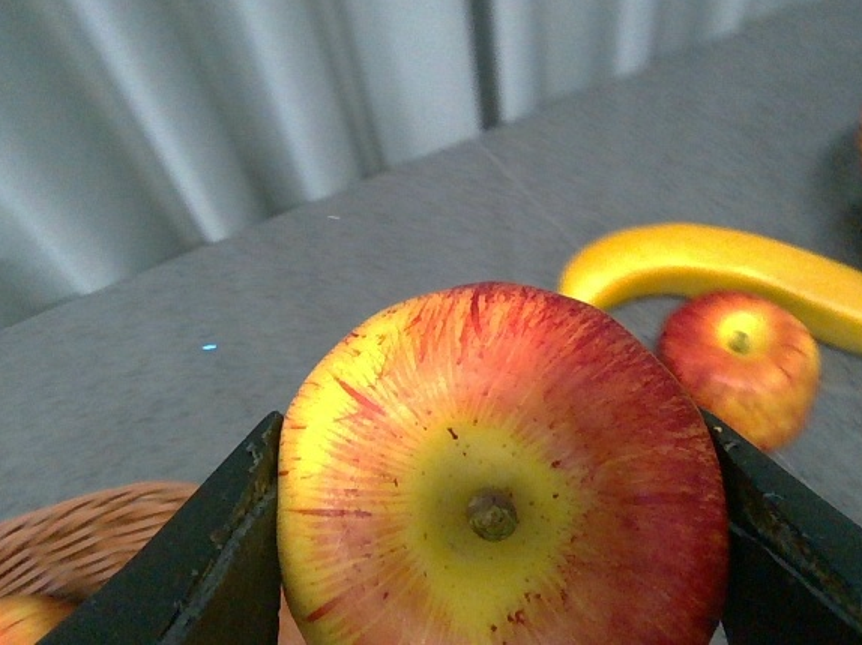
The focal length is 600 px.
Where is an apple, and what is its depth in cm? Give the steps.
Location: (499, 476)
Edges: (280, 463), (717, 463)
Size in pixels = 717 - 280 = 437 px
Real size ~ 5.7 cm
Distance = focal length * real size / size in pixels = 600 * 5.7 / 437 = 7.8 cm
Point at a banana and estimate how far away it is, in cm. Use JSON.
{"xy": [846, 306], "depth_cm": 29.9}
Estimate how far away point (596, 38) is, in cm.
52.1
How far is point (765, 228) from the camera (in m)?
0.38
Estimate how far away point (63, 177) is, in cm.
40.1
